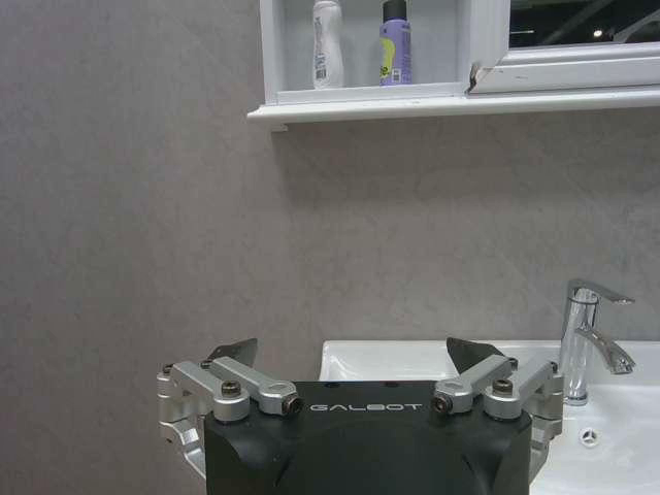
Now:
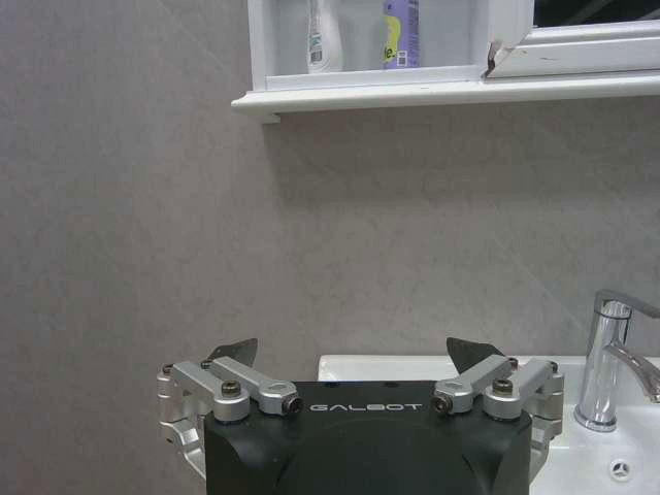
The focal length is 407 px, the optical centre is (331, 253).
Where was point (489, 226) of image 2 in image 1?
[475, 223]
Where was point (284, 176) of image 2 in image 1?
[291, 179]
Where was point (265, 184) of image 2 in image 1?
[274, 185]
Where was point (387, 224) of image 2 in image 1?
[384, 222]
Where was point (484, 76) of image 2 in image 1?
[467, 92]
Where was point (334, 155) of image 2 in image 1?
[336, 160]
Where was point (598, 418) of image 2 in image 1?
[572, 394]
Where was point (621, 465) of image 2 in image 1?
[589, 433]
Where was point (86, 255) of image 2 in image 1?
[109, 250]
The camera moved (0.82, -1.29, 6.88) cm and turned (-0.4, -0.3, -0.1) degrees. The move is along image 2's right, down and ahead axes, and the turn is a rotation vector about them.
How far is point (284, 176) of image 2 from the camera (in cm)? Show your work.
In image 1: (291, 179)
Lens distortion: small
Corrected for the turn = (291, 179) rotated by (0.4, 0.3, 0.1) degrees = (293, 176)
Parallax in x = 293 - 284 = 9 px, too small to triangulate
Estimated depth ≈ 61.6 cm
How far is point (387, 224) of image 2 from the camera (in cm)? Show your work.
In image 1: (384, 222)
Lens distortion: small
Corrected for the turn = (384, 222) rotated by (0.4, 0.3, 0.1) degrees = (386, 219)
Parallax in y = 219 - 224 = -5 px, too small to triangulate
Estimated depth ≈ 61.3 cm
